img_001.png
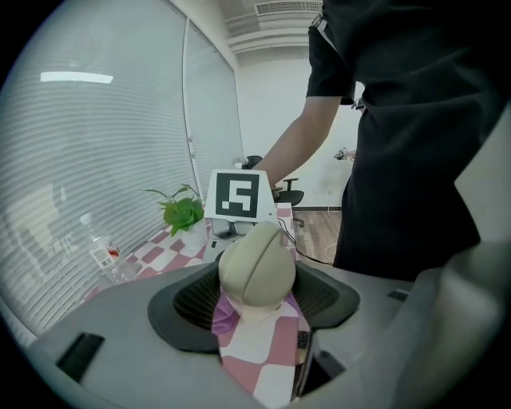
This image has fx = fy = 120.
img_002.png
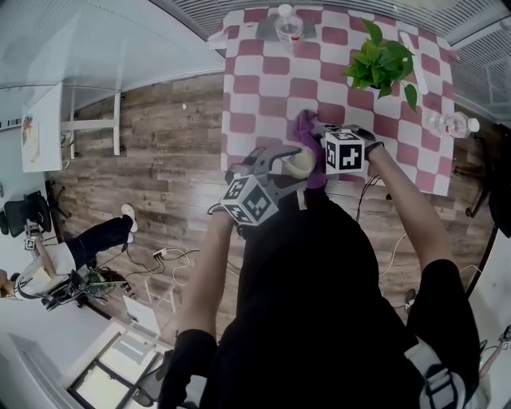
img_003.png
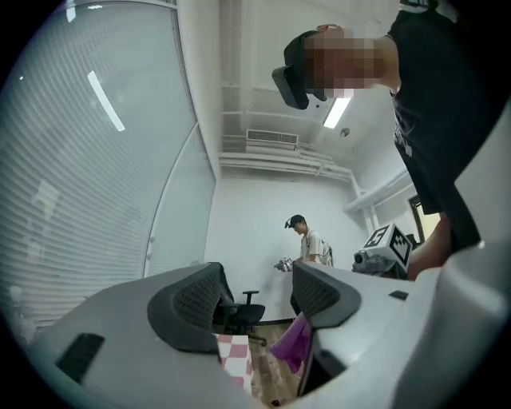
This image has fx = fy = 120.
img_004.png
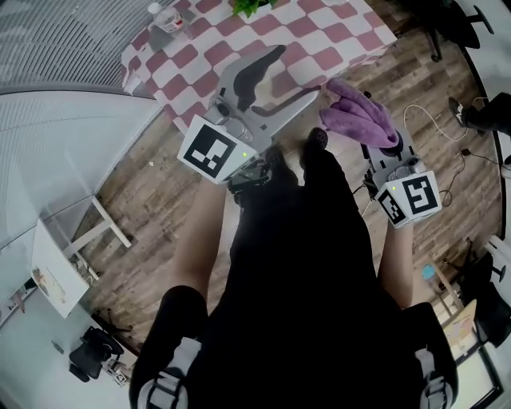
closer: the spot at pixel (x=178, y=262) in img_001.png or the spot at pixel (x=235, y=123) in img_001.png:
The spot at pixel (x=178, y=262) in img_001.png
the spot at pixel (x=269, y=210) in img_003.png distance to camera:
2098 mm
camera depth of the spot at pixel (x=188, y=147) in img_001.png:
680 mm
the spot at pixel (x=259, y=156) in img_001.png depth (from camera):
1720 mm
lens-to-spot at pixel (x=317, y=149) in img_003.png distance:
2285 mm
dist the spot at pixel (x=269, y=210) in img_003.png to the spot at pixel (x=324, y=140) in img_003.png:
1821 mm
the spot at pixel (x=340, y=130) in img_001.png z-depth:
1428 mm
